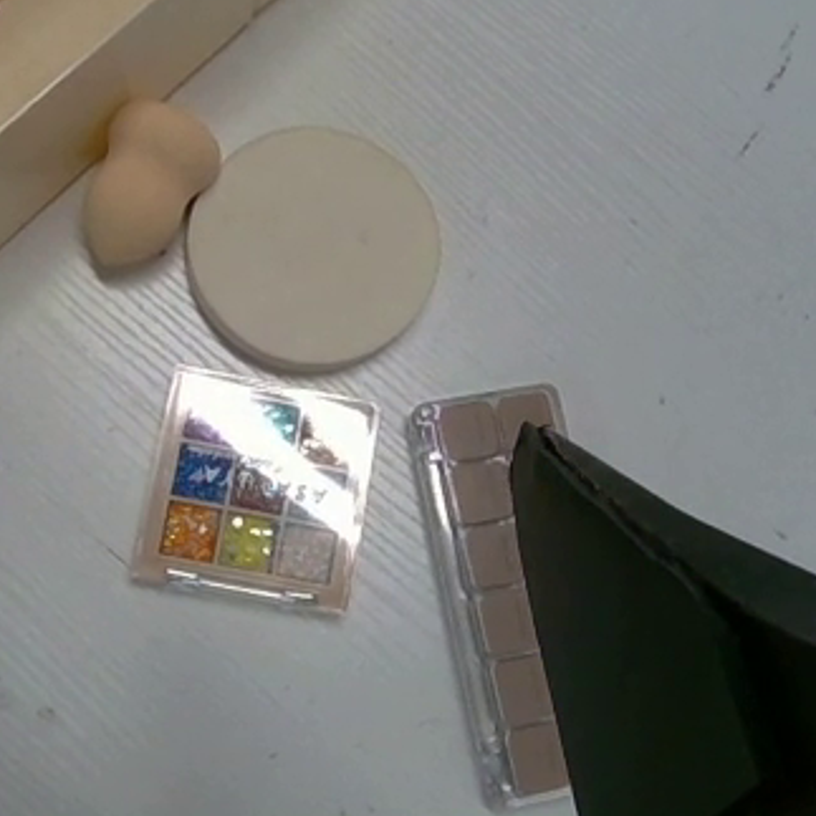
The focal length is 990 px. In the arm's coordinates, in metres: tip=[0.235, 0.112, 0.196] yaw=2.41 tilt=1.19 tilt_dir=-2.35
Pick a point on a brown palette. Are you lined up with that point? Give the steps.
Brown palette: at (461, 438)
Spot straight below the gripper: (206, 553)
Gap right in the picture ≈ 0.085 m
Gap up in the picture ≈ 0.039 m
Picture right, in the arm's axes = (cos(yaw), sin(yaw)) = (cos(2.41), sin(2.41)) = (-0.744, 0.668)
Picture up, in the arm's axes = (-sin(yaw), cos(yaw)) = (-0.668, -0.744)
Move = gap right × picture right + gap up × picture up = 0.085 × (-0.744, 0.668) + 0.039 × (-0.668, -0.744) = (-0.089, 0.028) m
Target = tip + move = (0.235, 0.112) + (-0.089, 0.028) = (0.146, 0.140) m
Distance to move = √((-0.089)² + 0.028²) = 0.093 m
Lined up (within 0.02 m)? 0.093 ≥ 0.02, so no
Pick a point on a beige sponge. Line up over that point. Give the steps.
Beige sponge: at (165, 160)
Spot straight below the gripper: (206, 553)
Gap right in the picture ≈ -0.017 m
Gap up in the picture ≈ 0.123 m
Picture right, in the arm's axes = (cos(yaw), sin(yaw)) = (cos(2.41), sin(2.41)) = (-0.744, 0.668)
Picture up, in the arm's axes = (-sin(yaw), cos(yaw)) = (-0.668, -0.744)
Move = gap right × picture right + gap up × picture up = -0.017 × (-0.744, 0.668) + 0.123 × (-0.668, -0.744) = (-0.070, -0.103) m
Target = tip + move = (0.235, 0.112) + (-0.070, -0.103) = (0.165, 0.009) m
Distance to move = √((-0.070)² + (-0.103)²) = 0.125 m
Lined up already (within 0.02 m)? 0.125 ≥ 0.02, so no
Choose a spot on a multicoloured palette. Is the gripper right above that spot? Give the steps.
Multicoloured palette: at (258, 488)
Spot straight below the gripper: (206, 553)
Gap right in the picture ≈ 0.017 m
Gap up in the picture ≈ 0.021 m
Picture right, in the arm's axes = (cos(yaw), sin(yaw)) = (cos(2.41), sin(2.41)) = (-0.744, 0.668)
Picture up, in the arm's axes = (-sin(yaw), cos(yaw)) = (-0.668, -0.744)
Move = gap right × picture right + gap up × picture up = 0.017 × (-0.744, 0.668) + 0.021 × (-0.668, -0.744) = (-0.027, -0.004) m
Target = tip + move = (0.235, 0.112) + (-0.027, -0.004) = (0.208, 0.108) m
Distance to move = √((-0.027)² + (-0.004)²) = 0.027 m
Lined up (within 0.02 m)? 0.027 ≥ 0.02, so no
